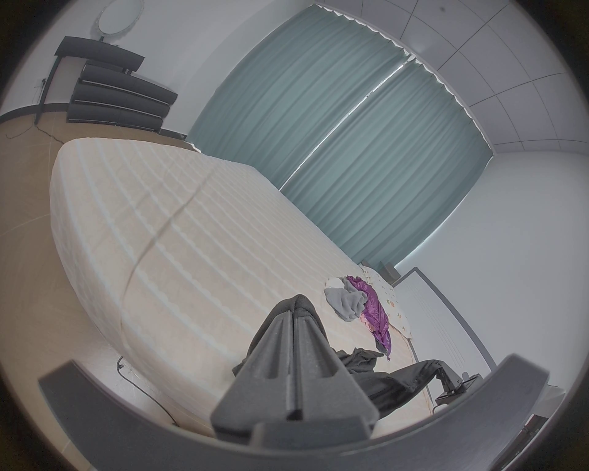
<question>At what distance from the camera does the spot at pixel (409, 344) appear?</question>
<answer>90.1 centimetres.</answer>
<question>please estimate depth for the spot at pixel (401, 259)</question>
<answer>177.6 centimetres.</answer>
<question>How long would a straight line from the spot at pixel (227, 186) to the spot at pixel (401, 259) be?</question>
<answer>206.7 centimetres.</answer>
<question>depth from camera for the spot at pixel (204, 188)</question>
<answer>57.9 centimetres.</answer>
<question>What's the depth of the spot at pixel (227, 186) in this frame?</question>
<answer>74.1 centimetres.</answer>
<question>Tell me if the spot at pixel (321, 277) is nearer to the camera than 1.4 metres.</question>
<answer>Yep.</answer>
